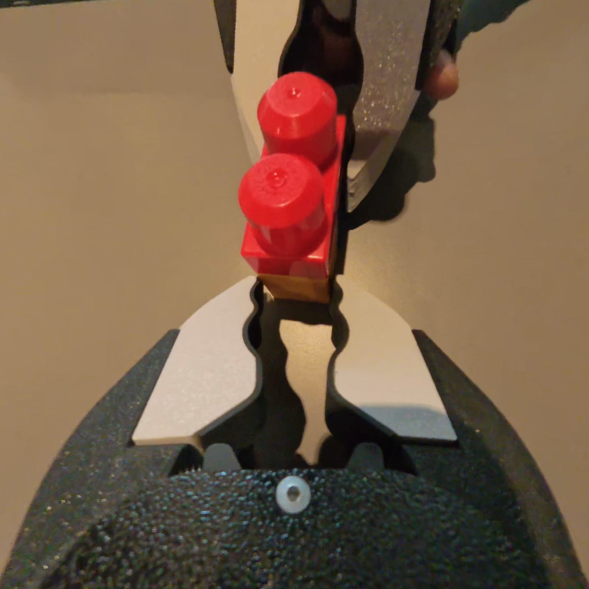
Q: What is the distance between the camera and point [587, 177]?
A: ~150 millimetres
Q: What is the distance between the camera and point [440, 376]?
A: ~75 millimetres
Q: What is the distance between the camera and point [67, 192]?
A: ~197 millimetres
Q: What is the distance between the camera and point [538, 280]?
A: ~139 millimetres
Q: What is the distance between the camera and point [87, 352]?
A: ~161 millimetres
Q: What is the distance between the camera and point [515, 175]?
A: ~156 millimetres
